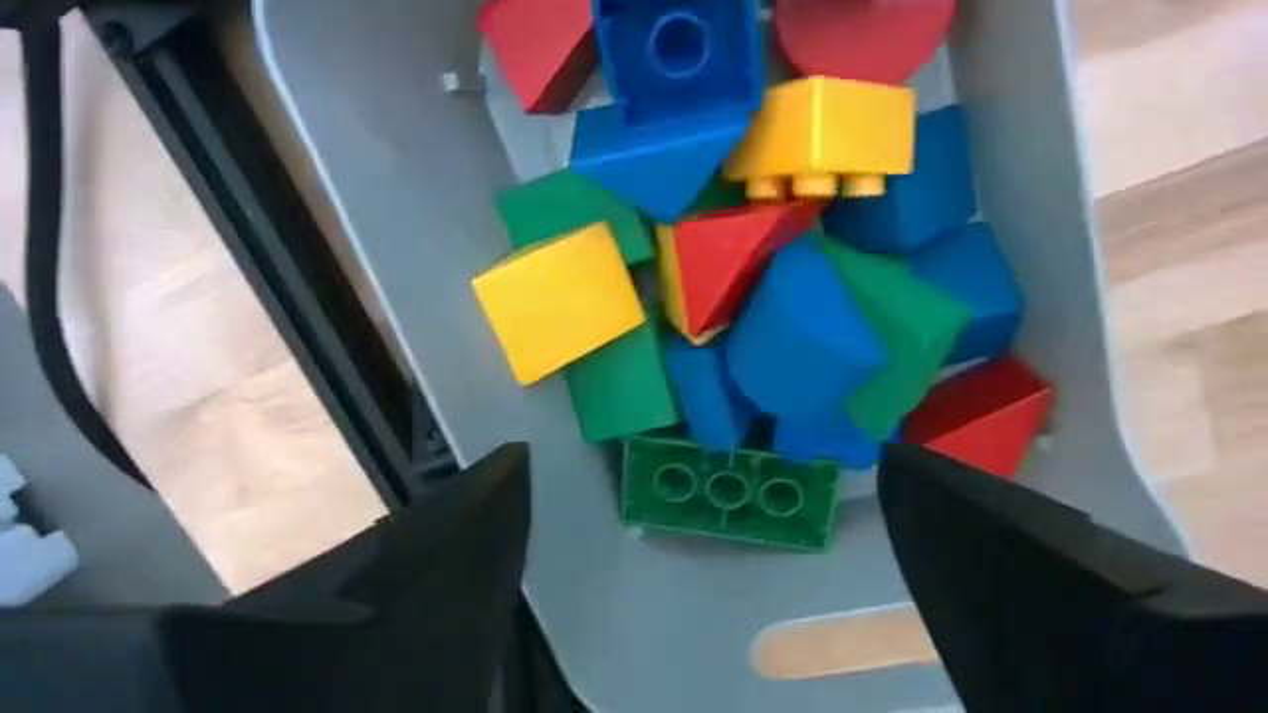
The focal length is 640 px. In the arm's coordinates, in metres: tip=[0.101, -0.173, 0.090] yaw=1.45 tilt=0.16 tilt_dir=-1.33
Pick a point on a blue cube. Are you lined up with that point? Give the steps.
Blue cube: at (957, 264)
Going straight down, the gripper lands at: (716, 341)
Offset right in the image ≈ 0.063 m
Offset up in the image ≈ 0.017 m
Image right, in the arm's axes = (cos(yaw), sin(yaw)) = (cos(1.45), sin(1.45)) = (0.121, 0.993)
Image up, in the arm's axes = (-sin(yaw), cos(yaw)) = (-0.993, 0.121)
Move = offset right × image right + offset up × image up = 0.063 × (0.121, 0.993) + 0.017 × (-0.993, 0.121) = (-0.009, 0.065) m
New position = tip + move = (0.101, -0.173) + (-0.009, 0.065) = (0.092, -0.108) m
Distance to move = √((-0.009)² + 0.065²) = 0.066 m
Lined up (within 0.02 m)? 0.066 ≥ 0.02, so no
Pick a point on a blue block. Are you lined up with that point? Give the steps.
Blue block: at (803, 347)
Going straight down, the gripper lands at: (716, 341)
Offset right in the image ≈ 0.022 m
Offset up in the image ≈ 0.005 m
Image right, in the arm's axes = (cos(yaw), sin(yaw)) = (cos(1.45), sin(1.45)) = (0.121, 0.993)
Image up, in the arm's axes = (-sin(yaw), cos(yaw)) = (-0.993, 0.121)
Move = offset right × image right + offset up × image up = 0.022 × (0.121, 0.993) + 0.005 × (-0.993, 0.121) = (-0.002, 0.022) m
New position = tip + move = (0.101, -0.173) + (-0.002, 0.022) = (0.099, -0.151) m
Distance to move = √((-0.002)² + 0.022²) = 0.022 m
Lined up (within 0.02 m)? 0.022 ≥ 0.02, so no
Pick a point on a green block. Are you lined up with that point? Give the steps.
Green block: at (745, 496)
Going straight down, the gripper lands at: (716, 341)
Offset right in the image ≈ 0.011 m
Offset up in the image ≈ -0.049 m
Image right, in the arm's axes = (cos(yaw), sin(yaw)) = (cos(1.45), sin(1.45)) = (0.121, 0.993)
Image up, in the arm's axes = (-sin(yaw), cos(yaw)) = (-0.993, 0.121)
Move = offset right × image right + offset up × image up = 0.011 × (0.121, 0.993) + (-0.049) × (-0.993, 0.121) = (0.050, 0.005) m
New position = tip + move = (0.101, -0.173) + (0.050, 0.005) = (0.151, -0.168) m
Distance to move = √(0.050² + 0.005²) = 0.050 m
Lined up (within 0.02 m)? 0.050 ≥ 0.02, so no
